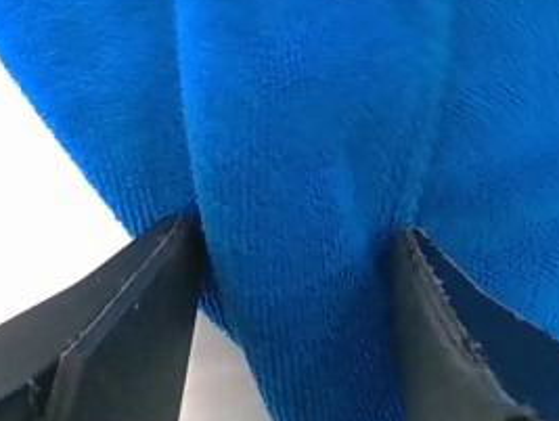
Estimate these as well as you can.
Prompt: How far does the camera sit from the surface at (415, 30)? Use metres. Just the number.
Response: 0.14

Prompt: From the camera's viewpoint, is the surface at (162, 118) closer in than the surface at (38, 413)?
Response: Nope.

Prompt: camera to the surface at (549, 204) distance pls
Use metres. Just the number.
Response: 0.15

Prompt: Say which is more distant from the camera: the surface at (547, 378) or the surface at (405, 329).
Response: surface at (405, 329)

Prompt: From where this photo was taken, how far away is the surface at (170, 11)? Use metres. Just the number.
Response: 0.14

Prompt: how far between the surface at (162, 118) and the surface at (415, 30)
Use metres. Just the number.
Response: 0.05

